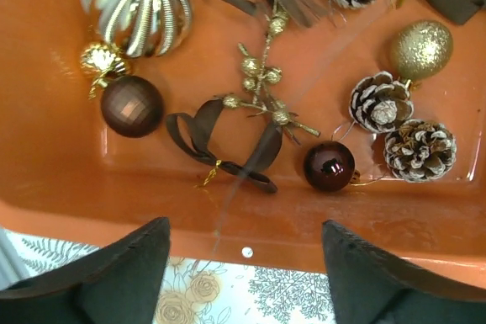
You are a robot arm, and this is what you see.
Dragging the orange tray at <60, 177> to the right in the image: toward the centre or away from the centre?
toward the centre
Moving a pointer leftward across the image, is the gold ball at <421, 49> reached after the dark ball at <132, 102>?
no
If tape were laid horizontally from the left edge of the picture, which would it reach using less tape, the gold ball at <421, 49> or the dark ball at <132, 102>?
the dark ball
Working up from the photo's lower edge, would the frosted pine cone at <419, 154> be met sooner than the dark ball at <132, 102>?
yes
